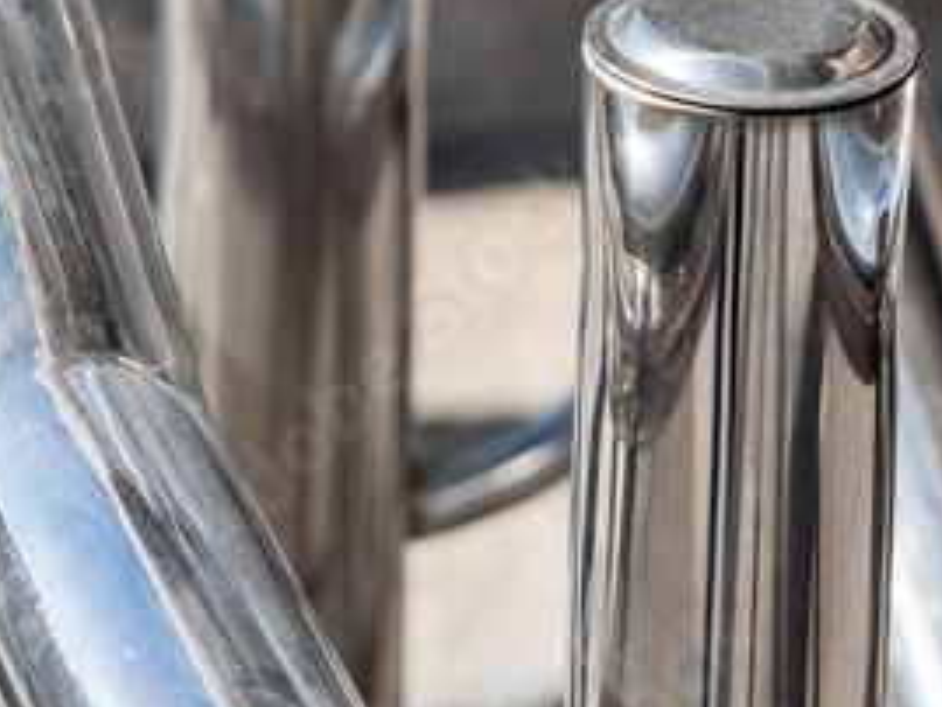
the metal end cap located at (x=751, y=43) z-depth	781mm
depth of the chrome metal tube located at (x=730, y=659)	814mm
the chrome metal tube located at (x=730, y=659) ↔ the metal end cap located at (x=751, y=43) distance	100mm
